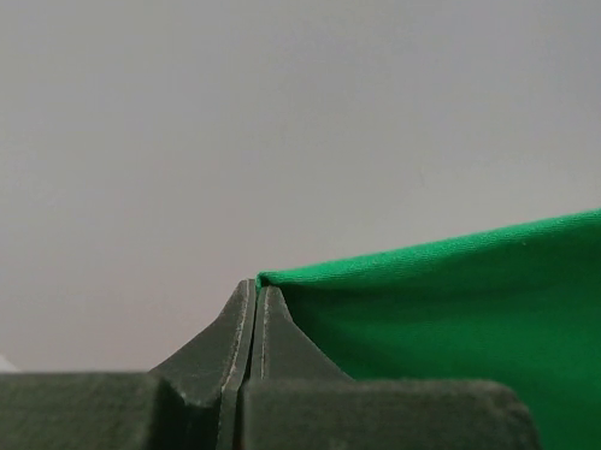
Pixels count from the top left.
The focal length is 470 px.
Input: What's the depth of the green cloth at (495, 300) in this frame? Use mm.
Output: 203 mm
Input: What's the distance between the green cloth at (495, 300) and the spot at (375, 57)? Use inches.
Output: 20 in
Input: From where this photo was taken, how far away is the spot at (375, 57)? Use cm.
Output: 65 cm
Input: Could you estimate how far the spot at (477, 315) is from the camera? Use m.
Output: 0.20 m
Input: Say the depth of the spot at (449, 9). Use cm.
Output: 65 cm
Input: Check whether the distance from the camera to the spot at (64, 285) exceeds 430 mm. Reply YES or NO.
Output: YES
